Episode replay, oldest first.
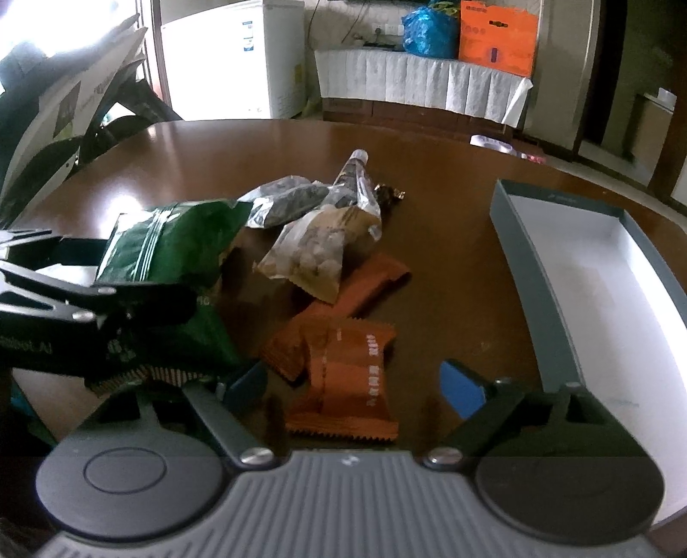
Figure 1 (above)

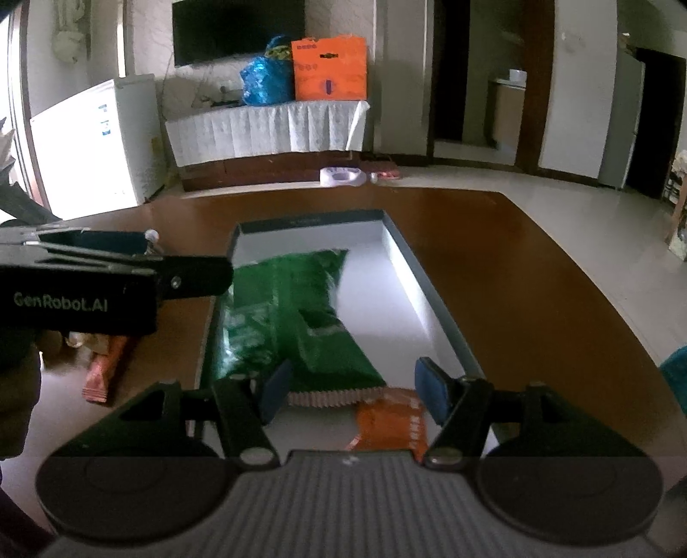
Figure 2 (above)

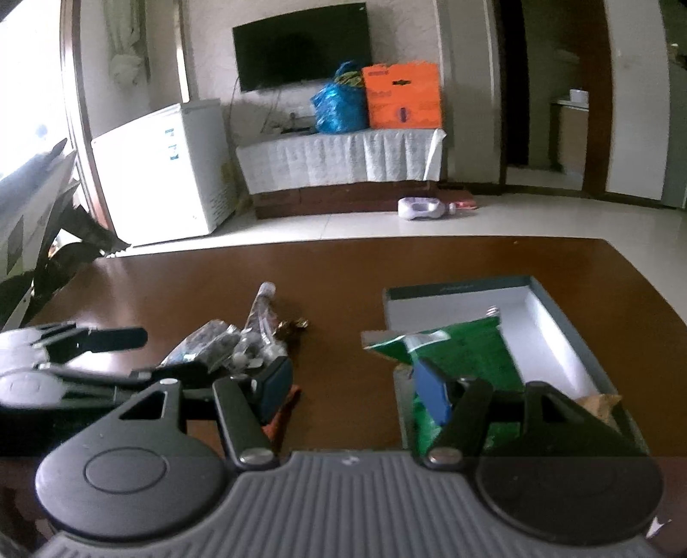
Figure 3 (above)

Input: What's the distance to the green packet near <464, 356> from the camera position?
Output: 18.7 cm, roughly.
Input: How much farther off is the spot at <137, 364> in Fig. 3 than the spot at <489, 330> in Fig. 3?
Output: That's about 12.5 cm.
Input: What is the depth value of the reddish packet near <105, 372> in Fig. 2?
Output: It's about 20.4 cm away.
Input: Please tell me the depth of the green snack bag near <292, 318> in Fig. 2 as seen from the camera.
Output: Roughly 17.0 cm.
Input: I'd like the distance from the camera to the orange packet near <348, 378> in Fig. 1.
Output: 16.0 cm, roughly.
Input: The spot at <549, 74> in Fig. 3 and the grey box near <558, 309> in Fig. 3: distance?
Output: Looks like 366.5 cm.
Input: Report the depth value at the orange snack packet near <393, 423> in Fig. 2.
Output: The camera is 16.7 cm from the orange snack packet near <393, 423> in Fig. 2.
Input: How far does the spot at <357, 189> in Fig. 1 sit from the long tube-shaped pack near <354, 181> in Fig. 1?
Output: Roughly 2.0 cm.
